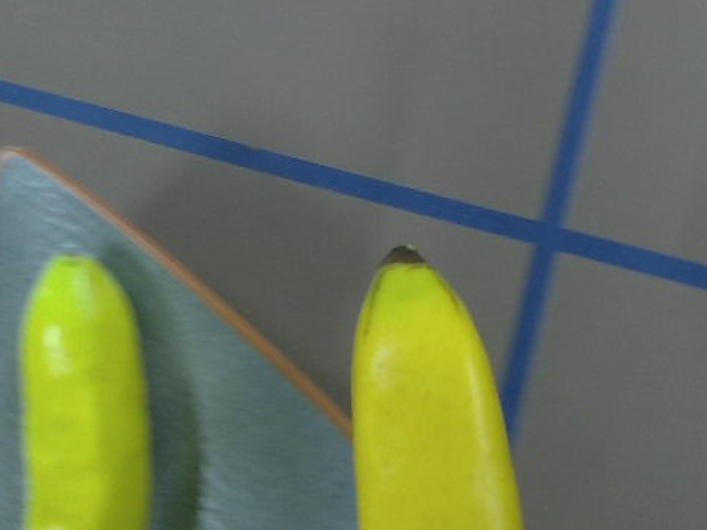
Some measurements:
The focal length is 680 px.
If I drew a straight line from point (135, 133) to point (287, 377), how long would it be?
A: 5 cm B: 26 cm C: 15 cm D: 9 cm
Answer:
C
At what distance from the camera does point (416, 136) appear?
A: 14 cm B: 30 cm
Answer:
B
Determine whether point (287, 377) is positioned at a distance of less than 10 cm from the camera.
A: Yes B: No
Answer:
B
